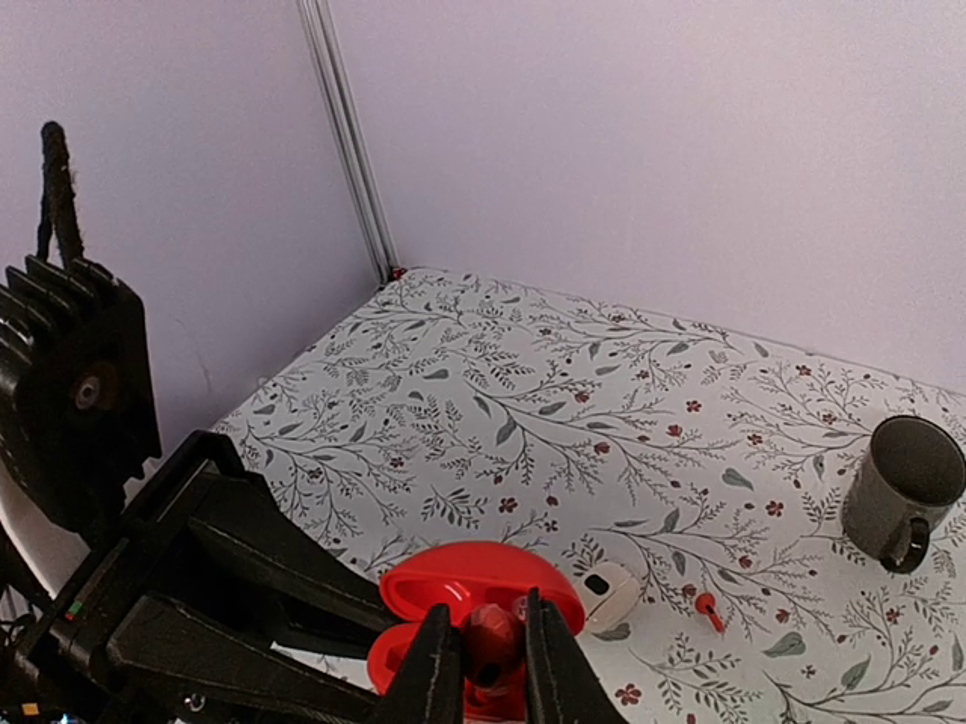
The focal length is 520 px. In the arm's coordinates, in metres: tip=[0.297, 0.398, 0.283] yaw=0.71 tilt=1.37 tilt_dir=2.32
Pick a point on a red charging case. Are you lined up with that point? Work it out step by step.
Red charging case: at (464, 576)
Where the gripper would land if it went straight down: below the picture
Error right in the picture ≈ -0.006 m
Error up in the picture ≈ 0.012 m
Picture right, in the arm's axes = (cos(yaw), sin(yaw)) = (cos(0.71), sin(0.71)) = (0.758, 0.652)
Picture up, in the arm's axes = (-sin(yaw), cos(yaw)) = (-0.652, 0.758)
Move = error right × picture right + error up × picture up = -0.006 × (0.758, 0.652) + 0.012 × (-0.652, 0.758) = (-0.012, 0.005) m
New position = tip + move = (0.297, 0.398) + (-0.012, 0.005) = (0.285, 0.403) m
Length of the move = √((-0.012)² + 0.005²) = 0.013 m
Lined up (within 0.02 m)? 0.013 < 0.02, so yes
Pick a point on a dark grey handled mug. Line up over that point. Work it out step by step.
Dark grey handled mug: at (910, 481)
Where the gripper would land if it went straight down: below the picture
Error right in the picture ≈ 0.320 m
Error up in the picture ≈ 0.150 m
Picture right, in the arm's axes = (cos(yaw), sin(yaw)) = (cos(0.71), sin(0.71)) = (0.758, 0.652)
Picture up, in the arm's axes = (-sin(yaw), cos(yaw)) = (-0.652, 0.758)
Move = error right × picture right + error up × picture up = 0.320 × (0.758, 0.652) + 0.150 × (-0.652, 0.758) = (0.145, 0.322) m
New position = tip + move = (0.297, 0.398) + (0.145, 0.322) = (0.442, 0.720) m
Length of the move = √(0.145² + 0.322²) = 0.353 m
Lined up already (within 0.02 m)? 0.353 ≥ 0.02, so no
